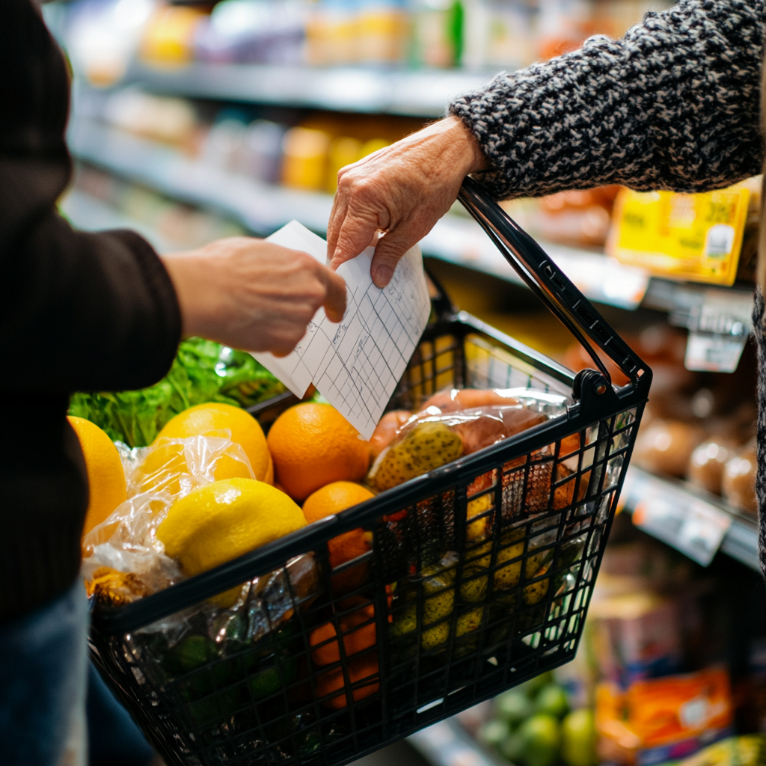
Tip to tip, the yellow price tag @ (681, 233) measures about 15.7 cm.
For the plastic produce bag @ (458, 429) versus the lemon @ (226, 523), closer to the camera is the lemon.
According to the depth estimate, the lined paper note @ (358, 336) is 85.9 cm from the camera.
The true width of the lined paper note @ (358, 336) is 12.6 cm.
